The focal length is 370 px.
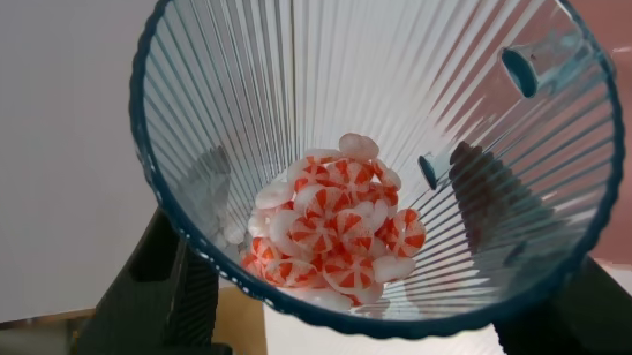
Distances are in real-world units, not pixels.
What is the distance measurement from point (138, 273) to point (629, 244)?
235mm

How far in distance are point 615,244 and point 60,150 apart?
0.486 metres

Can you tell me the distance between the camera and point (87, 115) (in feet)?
1.294

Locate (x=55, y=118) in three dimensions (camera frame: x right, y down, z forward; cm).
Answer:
(-28.1, -6.4, 39.4)

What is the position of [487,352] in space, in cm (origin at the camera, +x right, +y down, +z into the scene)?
(12.0, 12.2, 26.1)

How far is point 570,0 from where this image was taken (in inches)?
7.82

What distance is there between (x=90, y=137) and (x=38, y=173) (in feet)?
0.232

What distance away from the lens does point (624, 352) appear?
6.4cm

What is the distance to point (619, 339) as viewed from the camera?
0.216ft

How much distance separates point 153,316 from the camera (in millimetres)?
68

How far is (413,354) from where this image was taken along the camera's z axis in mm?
291

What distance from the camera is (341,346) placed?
328mm

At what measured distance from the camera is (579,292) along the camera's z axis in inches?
2.91
